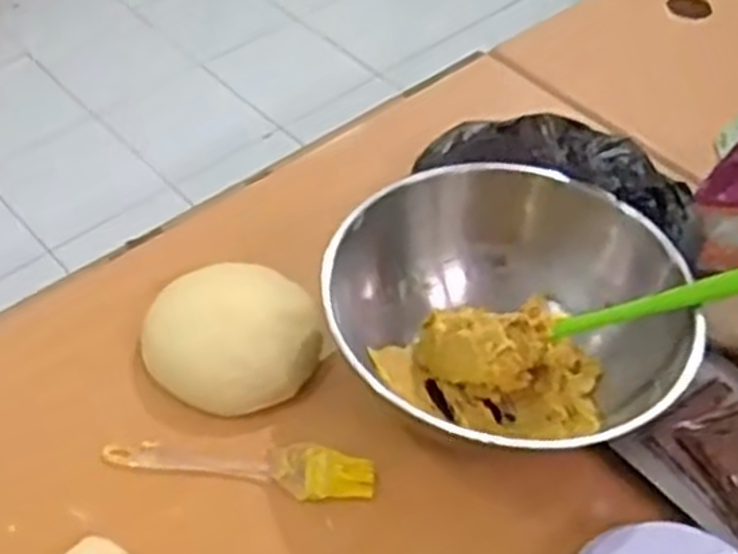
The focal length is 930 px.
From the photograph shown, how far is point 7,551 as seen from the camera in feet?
2.079

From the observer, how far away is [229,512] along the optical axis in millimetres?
670

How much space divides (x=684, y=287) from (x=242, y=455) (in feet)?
1.133

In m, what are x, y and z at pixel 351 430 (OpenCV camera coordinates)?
(-0.015, 0.118, 0.711)

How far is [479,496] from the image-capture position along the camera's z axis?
68.3 cm

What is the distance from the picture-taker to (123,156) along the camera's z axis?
1.955m

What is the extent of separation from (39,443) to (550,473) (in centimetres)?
38.1

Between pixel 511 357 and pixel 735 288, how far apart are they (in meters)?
0.160

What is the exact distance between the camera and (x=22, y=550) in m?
0.637

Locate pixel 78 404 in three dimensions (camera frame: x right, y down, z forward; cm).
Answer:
(-23.0, 10.1, 71.1)

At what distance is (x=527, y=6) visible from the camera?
2.440 m

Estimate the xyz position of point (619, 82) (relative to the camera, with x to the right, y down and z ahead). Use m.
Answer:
(0.275, -0.216, 1.130)

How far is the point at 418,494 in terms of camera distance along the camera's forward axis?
683 millimetres

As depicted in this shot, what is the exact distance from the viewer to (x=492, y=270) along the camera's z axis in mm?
776

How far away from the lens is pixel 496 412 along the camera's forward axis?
0.752m
